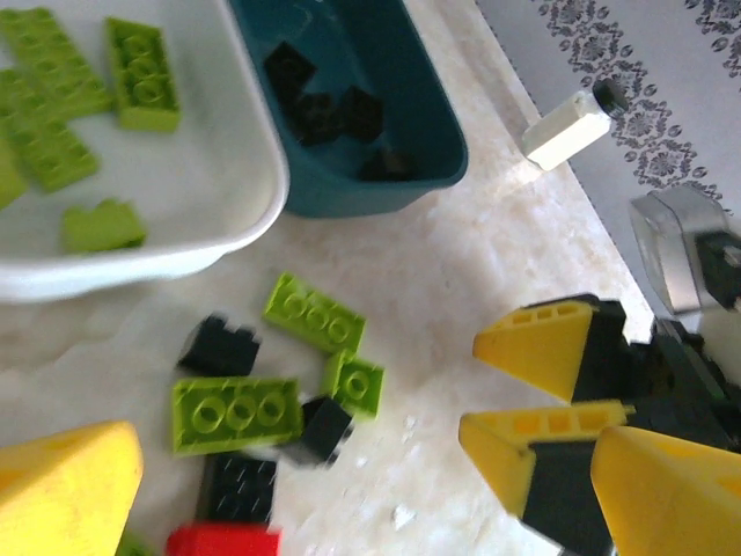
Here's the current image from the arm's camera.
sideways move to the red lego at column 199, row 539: 6.8 centimeters left
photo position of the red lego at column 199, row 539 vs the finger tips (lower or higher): lower
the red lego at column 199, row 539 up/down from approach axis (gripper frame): 10.5 centimeters down
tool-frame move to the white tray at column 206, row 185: 9.8 centimeters left, 0.3 centimeters up and 20.6 centimeters forward
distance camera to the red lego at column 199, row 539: 18.6 centimeters
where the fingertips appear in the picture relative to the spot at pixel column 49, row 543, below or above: above
